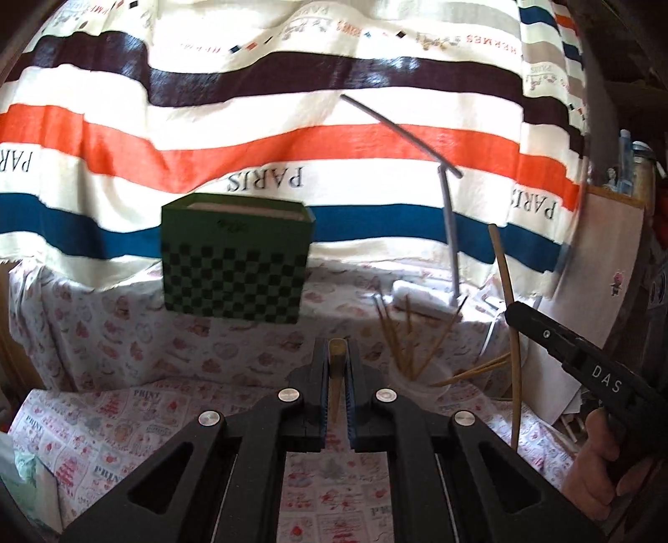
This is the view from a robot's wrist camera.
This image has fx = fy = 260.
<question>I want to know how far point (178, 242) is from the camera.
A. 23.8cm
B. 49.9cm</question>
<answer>A. 23.8cm</answer>
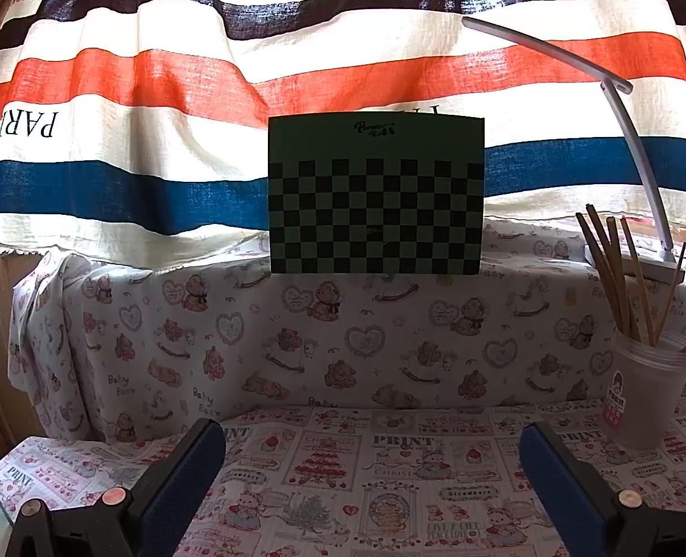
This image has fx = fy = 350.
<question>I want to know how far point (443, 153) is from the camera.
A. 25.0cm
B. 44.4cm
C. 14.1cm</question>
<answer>A. 25.0cm</answer>
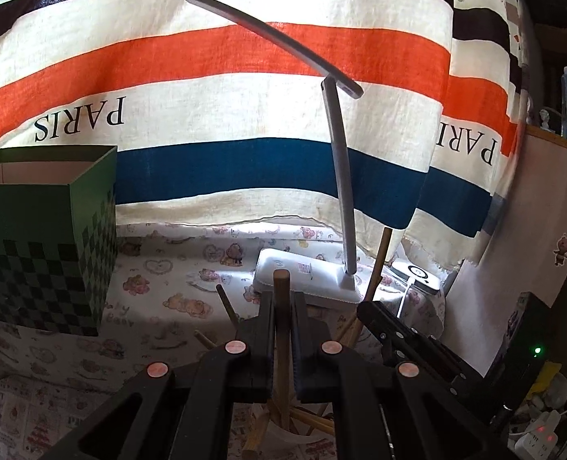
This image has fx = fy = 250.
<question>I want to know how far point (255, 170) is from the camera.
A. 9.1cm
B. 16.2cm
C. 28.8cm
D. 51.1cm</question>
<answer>C. 28.8cm</answer>
